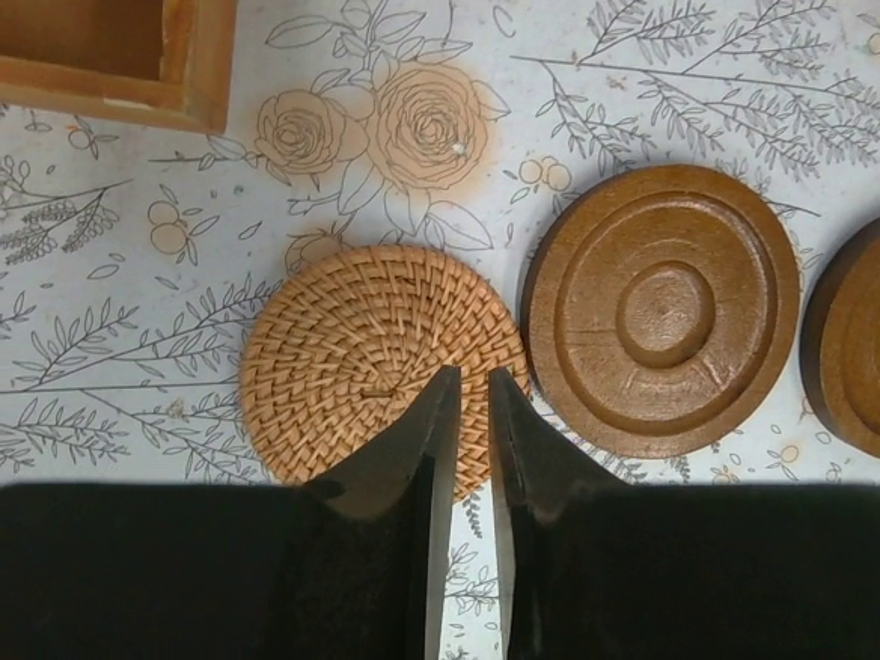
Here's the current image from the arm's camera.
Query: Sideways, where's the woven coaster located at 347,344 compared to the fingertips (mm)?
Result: Left by 42 mm.
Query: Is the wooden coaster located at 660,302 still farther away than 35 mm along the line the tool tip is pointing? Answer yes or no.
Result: Yes.
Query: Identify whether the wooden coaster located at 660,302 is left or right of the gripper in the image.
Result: Right.
